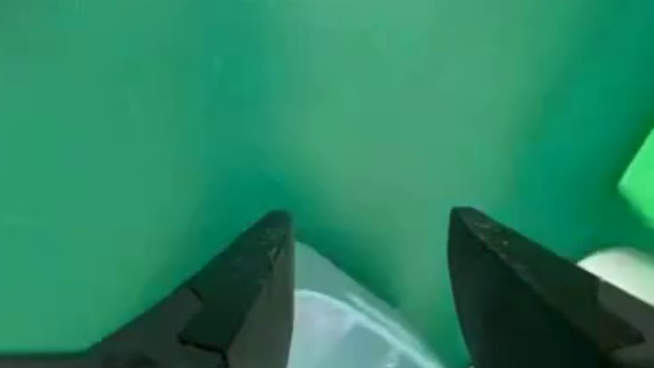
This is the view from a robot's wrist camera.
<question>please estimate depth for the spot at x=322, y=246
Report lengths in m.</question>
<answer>0.221 meters</answer>
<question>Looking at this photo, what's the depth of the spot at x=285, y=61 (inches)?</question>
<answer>7.8 inches</answer>
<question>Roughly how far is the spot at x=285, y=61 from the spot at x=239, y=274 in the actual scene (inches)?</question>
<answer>5.1 inches</answer>
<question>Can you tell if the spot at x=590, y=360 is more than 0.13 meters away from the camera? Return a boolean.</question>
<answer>False</answer>
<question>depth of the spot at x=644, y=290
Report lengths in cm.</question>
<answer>20.7 centimeters</answer>
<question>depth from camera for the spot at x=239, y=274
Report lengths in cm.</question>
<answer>7.9 centimeters</answer>
